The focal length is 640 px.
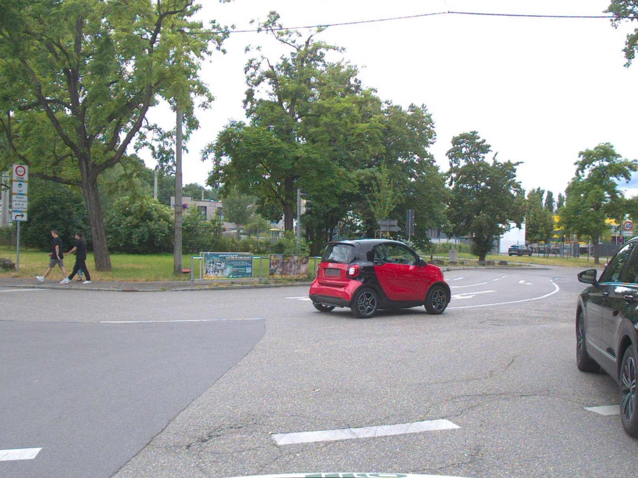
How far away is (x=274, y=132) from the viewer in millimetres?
29485

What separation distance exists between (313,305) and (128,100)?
16.1 m

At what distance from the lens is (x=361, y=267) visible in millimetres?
12490

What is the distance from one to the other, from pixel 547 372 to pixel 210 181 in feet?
80.8

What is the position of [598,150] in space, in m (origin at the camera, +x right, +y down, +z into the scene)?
(30.64, -9.25, 70.34)

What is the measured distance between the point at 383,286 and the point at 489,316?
2367 millimetres

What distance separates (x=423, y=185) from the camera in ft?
159

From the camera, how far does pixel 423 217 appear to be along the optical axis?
1945 inches

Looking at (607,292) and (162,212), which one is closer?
(607,292)

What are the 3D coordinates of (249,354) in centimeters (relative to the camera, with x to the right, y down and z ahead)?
(-93, 147, 861)

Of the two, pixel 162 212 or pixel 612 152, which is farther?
pixel 612 152

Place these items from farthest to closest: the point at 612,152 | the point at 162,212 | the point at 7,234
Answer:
the point at 612,152 → the point at 7,234 → the point at 162,212

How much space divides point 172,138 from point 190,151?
2.94 meters

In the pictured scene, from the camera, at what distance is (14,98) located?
23706mm

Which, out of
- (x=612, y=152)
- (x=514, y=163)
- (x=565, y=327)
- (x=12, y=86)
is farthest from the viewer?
(x=612, y=152)

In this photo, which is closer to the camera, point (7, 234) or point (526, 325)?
point (526, 325)

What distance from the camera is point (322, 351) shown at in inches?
345

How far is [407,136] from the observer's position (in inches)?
1835

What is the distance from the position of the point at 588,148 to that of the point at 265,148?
54648 mm

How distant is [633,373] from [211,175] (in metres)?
26.8

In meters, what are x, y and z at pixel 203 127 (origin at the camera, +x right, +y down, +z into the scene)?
(-4.66, -4.30, 25.99)

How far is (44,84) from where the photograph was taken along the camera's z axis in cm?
2670

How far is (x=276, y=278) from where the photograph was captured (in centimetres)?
2418
